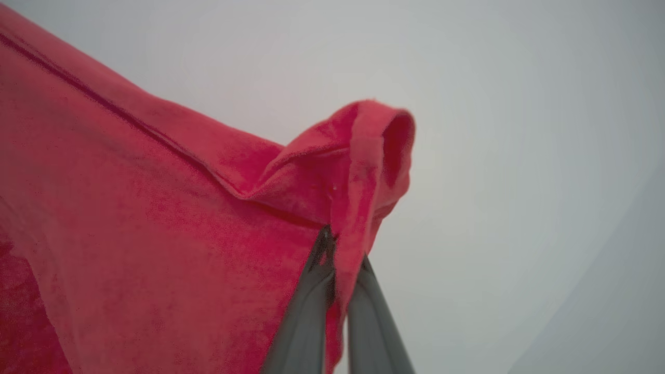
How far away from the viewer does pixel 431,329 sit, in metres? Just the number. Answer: 0.355
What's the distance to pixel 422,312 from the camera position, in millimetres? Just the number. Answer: 348
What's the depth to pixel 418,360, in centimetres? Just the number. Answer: 36.6
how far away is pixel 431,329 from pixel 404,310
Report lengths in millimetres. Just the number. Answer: 52
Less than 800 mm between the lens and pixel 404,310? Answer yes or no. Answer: Yes
